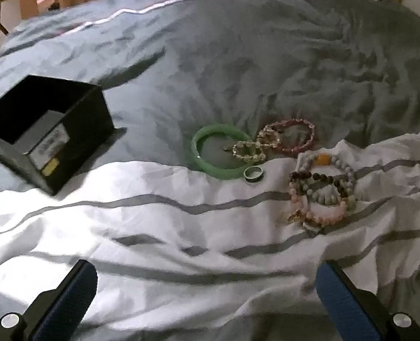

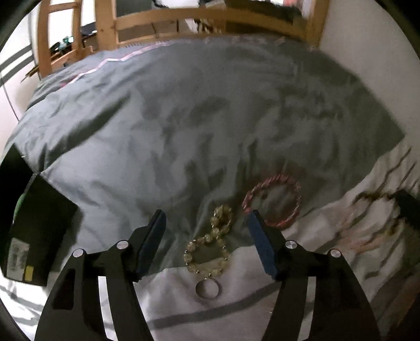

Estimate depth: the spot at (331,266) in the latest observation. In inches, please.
about 2.1 inches
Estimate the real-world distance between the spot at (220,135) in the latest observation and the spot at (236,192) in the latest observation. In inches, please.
about 3.0 inches
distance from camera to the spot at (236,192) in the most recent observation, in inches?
about 6.2 inches
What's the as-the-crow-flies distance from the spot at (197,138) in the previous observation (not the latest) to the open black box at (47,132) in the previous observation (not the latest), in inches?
about 6.5 inches
